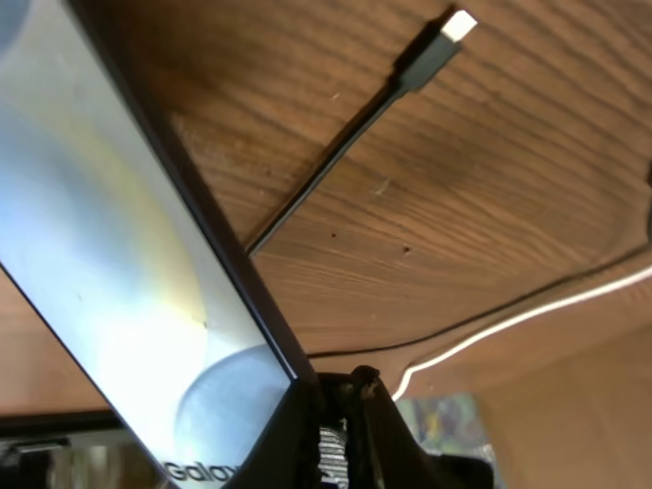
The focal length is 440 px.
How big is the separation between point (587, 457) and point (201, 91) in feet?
2.93

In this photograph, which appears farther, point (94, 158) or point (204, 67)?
point (204, 67)

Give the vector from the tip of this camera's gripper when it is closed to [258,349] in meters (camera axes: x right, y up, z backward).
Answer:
(-0.014, 0.010, -0.005)

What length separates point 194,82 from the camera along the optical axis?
13.8cm

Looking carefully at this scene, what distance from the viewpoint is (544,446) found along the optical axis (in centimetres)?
81.2

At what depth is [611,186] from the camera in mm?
270

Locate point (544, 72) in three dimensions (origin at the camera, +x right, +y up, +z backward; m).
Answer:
(0.085, 0.067, -0.172)

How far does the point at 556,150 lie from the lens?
0.725 feet

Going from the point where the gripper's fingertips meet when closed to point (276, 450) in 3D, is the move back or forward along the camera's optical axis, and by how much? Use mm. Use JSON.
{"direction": "back", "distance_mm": 30}

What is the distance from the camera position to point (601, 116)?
20.6 centimetres

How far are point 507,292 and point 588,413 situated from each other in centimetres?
53.1

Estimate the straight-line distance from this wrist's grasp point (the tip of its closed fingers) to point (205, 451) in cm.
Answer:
5.0

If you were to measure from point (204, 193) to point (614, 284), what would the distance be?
1.530ft

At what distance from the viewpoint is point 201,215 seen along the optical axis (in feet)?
0.29

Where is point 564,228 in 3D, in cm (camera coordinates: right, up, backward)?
(16.6, 1.1, -30.7)

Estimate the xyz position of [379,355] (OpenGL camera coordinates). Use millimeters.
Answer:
(57, -119, -474)

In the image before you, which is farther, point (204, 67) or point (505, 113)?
point (505, 113)

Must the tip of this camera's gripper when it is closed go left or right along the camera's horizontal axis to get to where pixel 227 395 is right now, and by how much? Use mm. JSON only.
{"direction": "left", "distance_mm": 23}

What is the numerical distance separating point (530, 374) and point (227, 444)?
0.86 metres

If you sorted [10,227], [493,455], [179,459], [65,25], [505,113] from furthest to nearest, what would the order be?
[493,455] → [505,113] → [179,459] → [10,227] → [65,25]

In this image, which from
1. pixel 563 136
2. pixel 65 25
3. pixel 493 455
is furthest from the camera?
pixel 493 455

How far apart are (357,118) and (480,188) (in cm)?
9.7

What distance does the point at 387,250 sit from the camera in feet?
0.89

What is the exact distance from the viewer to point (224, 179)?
0.590 ft

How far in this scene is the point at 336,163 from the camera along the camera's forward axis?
0.619 ft

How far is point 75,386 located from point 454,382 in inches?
23.22
